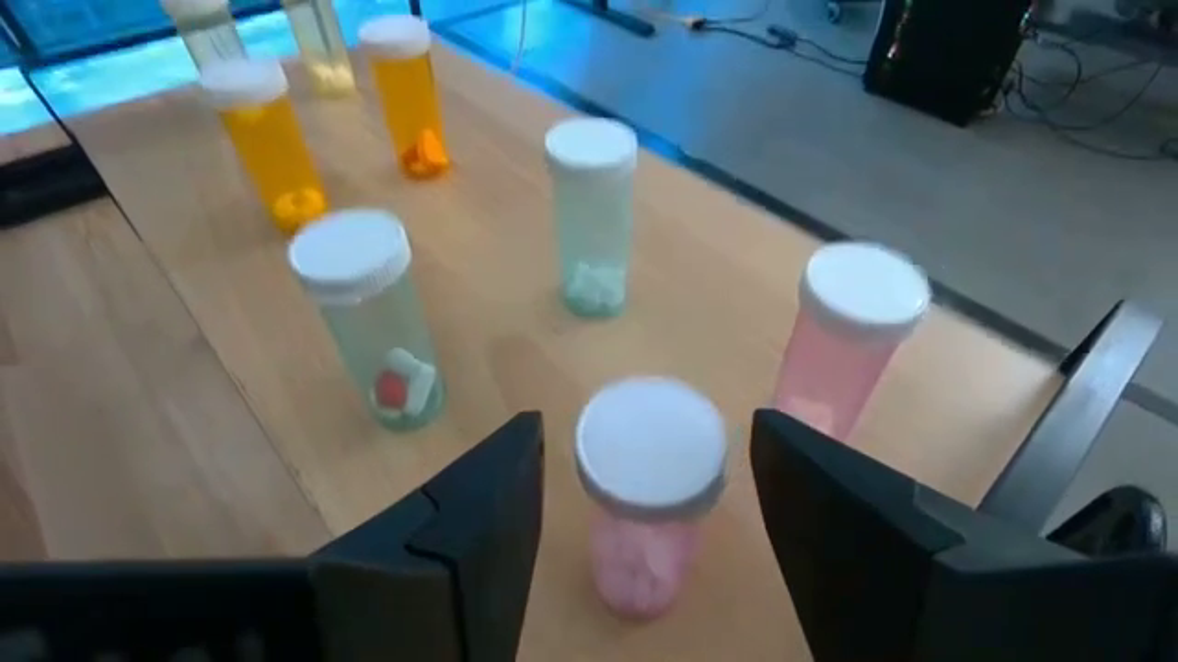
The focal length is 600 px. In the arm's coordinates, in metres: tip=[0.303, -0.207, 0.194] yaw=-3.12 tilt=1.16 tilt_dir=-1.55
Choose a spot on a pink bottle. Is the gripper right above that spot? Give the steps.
Pink bottle: pixel (643, 488)
Where the gripper would land: (658, 432)
Gap right in the image: about -0.004 m
Gap up in the image: about -0.015 m
Image right, in the arm's axes = (cos(yaw), sin(yaw)) = (cos(-3.12), sin(-3.12)) = (-1.000, -0.022)
Image up, in the arm's axes = (-sin(yaw), cos(yaw)) = (0.022, -1.000)
Move = gap right * image right + gap up * image up = -0.004 * (-1.000, -0.022) + (-0.015) * (0.022, -1.000) = (0.004, 0.015) m
Target = tip + move = (0.303, -0.207) + (0.004, 0.015) = (0.307, -0.192) m
Length of the move = sqrt(0.004^2 + 0.015^2) = 0.016 m
Lined up (within 0.02 m)? 0.016 < 0.02, so yes
